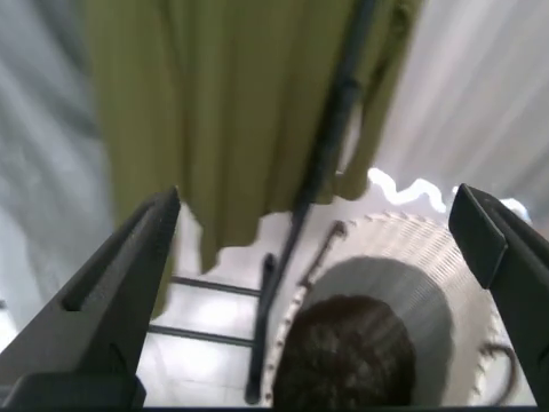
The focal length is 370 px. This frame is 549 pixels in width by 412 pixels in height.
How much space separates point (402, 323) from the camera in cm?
91.7

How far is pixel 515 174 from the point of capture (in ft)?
4.263

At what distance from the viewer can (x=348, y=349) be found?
961 millimetres

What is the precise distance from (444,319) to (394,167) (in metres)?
0.706

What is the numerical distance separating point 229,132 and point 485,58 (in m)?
0.890

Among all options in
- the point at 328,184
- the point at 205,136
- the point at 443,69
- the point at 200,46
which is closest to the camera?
the point at 200,46

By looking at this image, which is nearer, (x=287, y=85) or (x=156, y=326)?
(x=287, y=85)

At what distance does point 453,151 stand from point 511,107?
0.749 ft

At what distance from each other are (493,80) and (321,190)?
2.580ft

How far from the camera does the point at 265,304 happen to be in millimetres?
913

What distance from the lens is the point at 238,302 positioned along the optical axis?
3.390 ft

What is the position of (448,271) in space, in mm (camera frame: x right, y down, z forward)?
(385, 145, 792)

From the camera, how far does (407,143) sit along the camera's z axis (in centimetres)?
127.4

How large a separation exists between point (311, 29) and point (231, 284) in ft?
2.610

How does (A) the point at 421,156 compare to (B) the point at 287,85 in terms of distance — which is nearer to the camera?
(B) the point at 287,85

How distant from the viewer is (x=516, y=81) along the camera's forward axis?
1022mm

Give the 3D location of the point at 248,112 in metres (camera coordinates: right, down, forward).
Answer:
(-0.030, -0.112, 0.442)

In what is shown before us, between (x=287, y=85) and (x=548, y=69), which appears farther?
(x=548, y=69)

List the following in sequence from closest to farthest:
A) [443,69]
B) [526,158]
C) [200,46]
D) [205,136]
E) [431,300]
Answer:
[200,46]
[205,136]
[431,300]
[443,69]
[526,158]

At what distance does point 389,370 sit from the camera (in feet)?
2.948

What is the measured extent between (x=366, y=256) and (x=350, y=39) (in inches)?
19.88

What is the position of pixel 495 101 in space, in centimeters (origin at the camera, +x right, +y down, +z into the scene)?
(67.3, -31.8, 108.0)

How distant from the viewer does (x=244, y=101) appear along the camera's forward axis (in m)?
0.428
